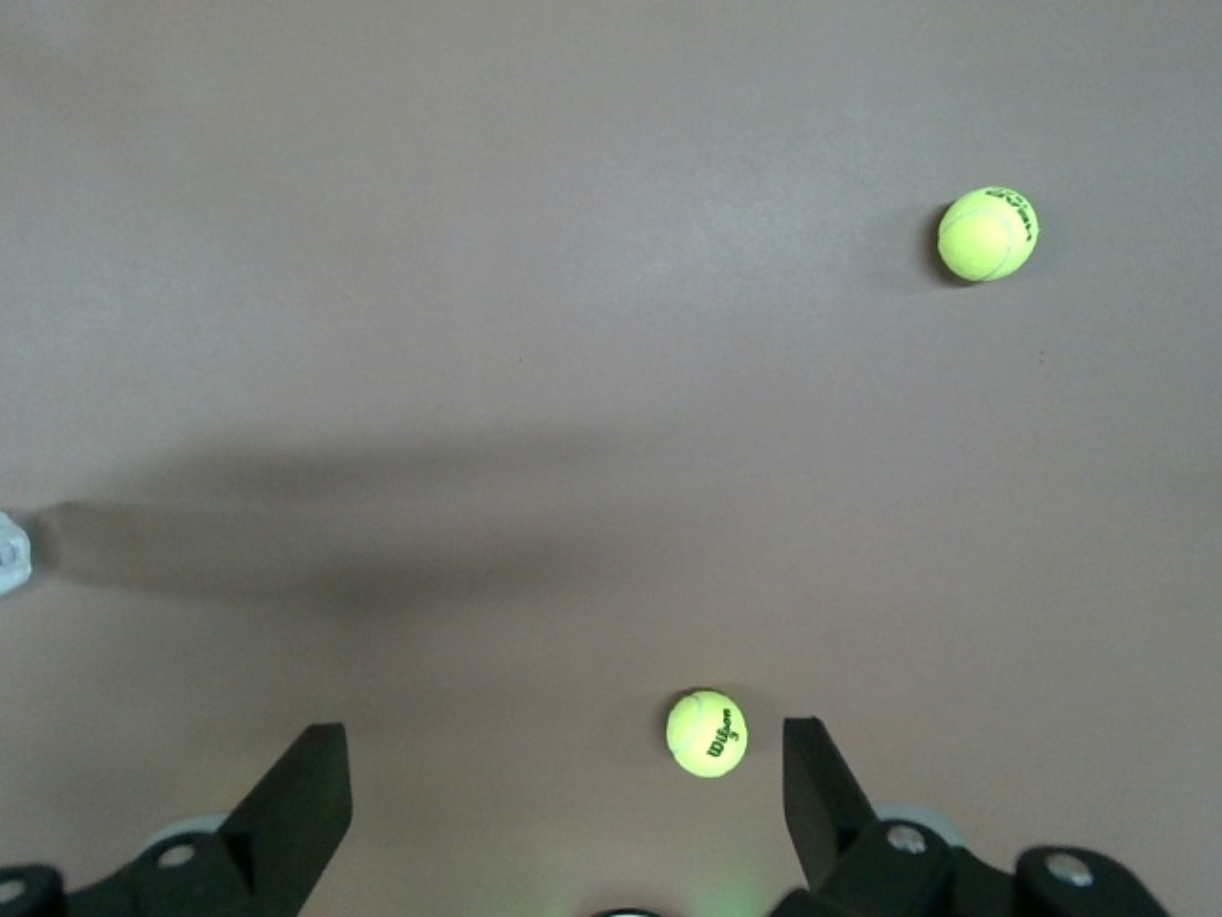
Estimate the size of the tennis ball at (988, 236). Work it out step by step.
Real size ≈ 6.4 cm
Opposite edges: (988, 188), (988, 279)
Size in pixels = 279 - 188 = 91 px
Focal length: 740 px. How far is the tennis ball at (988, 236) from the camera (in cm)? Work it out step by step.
Depth = focal length * real size / size in pixels = 740 * 6.4 / 91 = 52.0 cm
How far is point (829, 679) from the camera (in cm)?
65.1
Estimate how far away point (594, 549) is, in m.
0.632
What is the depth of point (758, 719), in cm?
66.0
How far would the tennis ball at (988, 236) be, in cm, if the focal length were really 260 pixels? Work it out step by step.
Depth = focal length * real size / size in pixels = 260 * 6.4 / 91 = 18.3 cm
